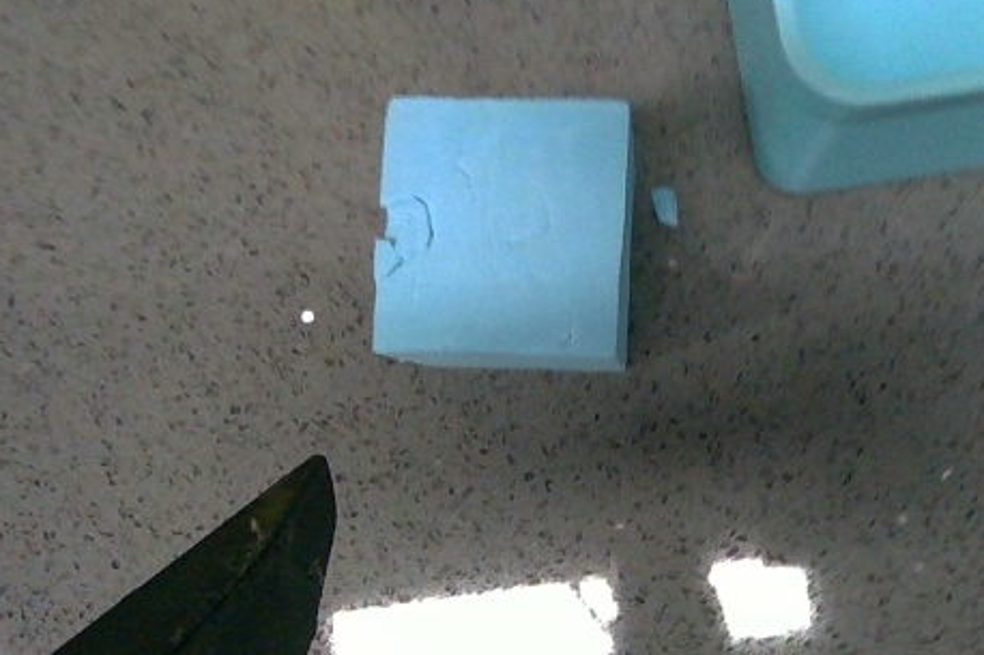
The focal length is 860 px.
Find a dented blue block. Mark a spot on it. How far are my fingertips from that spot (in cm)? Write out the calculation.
Where the fingertips would meet: at (668, 479), depth ≈ 10.0 cm
Dented blue block: at (505, 192), depth ≈ 20.2 cm
Ahead = object depth - fingertip depth = 20.2 - 10.0 = 10.2 cm
Right of the fingertips ≈ -3.0 cm
Down from the fingertips ≈ -4.5 cm
Straight-line distance = √(ahead² + right² + down²) = √(10.2² + (-3.0)² + (-4.5)²) = 11.5 cm
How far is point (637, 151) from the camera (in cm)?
25.9
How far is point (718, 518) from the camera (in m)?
0.243
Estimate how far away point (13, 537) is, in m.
0.251
